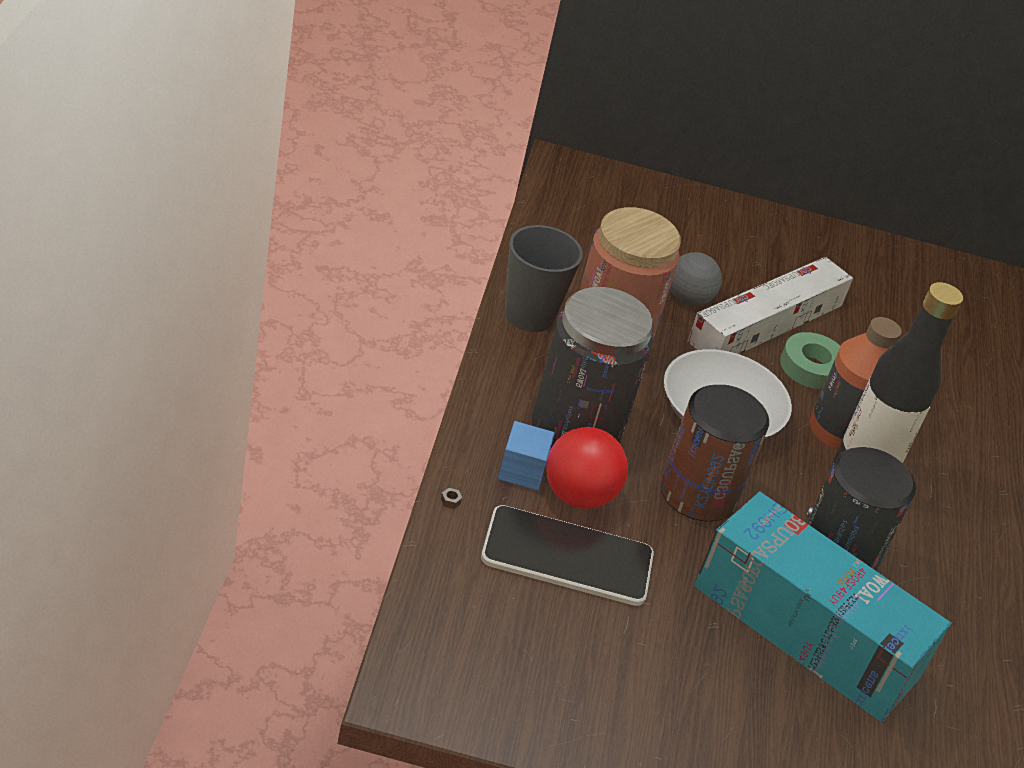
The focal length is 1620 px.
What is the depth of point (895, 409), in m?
1.473
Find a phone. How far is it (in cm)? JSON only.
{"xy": [568, 555], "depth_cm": 141.2}
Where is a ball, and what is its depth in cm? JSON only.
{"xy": [587, 467], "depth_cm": 141.9}
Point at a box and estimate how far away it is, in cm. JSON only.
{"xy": [821, 605], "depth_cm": 133.4}
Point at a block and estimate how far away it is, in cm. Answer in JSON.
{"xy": [526, 455], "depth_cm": 144.9}
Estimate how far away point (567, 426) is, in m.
1.487
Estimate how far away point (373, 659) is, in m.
1.300
